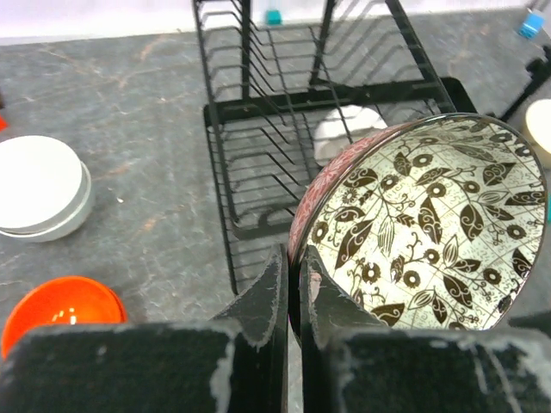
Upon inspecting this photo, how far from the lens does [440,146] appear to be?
0.522 ft

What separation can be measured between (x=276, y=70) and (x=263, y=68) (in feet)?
0.081

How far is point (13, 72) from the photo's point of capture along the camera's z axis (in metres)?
0.619

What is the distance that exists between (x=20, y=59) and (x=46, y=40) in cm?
5.6

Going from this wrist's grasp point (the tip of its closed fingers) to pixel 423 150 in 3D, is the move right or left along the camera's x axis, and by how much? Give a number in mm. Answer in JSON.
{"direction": "right", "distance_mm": 57}

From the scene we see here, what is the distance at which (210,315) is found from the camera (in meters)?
0.469

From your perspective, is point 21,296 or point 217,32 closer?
point 21,296

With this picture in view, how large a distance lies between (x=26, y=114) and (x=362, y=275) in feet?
1.985

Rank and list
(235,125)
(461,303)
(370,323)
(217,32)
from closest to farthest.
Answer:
(370,323), (461,303), (235,125), (217,32)

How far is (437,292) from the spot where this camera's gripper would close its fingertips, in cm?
8.4

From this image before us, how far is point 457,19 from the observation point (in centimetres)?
74.5

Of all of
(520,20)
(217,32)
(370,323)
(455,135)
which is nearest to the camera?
(370,323)

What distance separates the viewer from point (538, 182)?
146mm

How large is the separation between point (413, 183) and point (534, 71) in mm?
462

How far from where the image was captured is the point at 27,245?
1.632 ft

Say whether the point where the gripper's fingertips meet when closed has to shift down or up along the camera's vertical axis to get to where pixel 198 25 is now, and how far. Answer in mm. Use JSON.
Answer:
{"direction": "up", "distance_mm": 187}

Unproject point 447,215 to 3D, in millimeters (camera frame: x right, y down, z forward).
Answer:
(86, 5, 180)

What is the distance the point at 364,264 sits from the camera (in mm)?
186

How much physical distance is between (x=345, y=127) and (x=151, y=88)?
342 mm

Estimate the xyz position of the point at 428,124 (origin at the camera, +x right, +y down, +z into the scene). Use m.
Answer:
(0.056, -0.030, 0.132)

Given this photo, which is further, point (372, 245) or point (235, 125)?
point (235, 125)

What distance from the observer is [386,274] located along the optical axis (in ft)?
0.616

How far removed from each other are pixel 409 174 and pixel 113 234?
1.443 feet

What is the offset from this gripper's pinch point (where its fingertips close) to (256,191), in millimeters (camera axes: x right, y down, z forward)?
(-35, -41, 399)

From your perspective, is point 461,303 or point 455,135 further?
point 461,303

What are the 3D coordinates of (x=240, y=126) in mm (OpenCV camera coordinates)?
(-54, -127, 595)

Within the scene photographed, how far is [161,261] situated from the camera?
0.496m
